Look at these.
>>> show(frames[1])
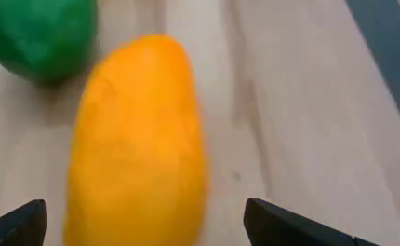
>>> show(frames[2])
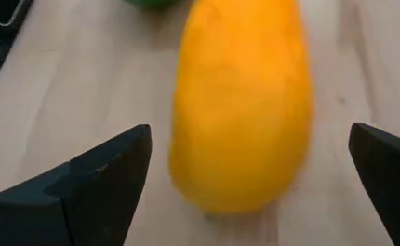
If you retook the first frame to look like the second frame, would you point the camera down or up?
down
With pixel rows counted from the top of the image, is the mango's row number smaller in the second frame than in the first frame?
yes
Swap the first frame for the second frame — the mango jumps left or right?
right
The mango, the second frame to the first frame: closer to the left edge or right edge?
left edge
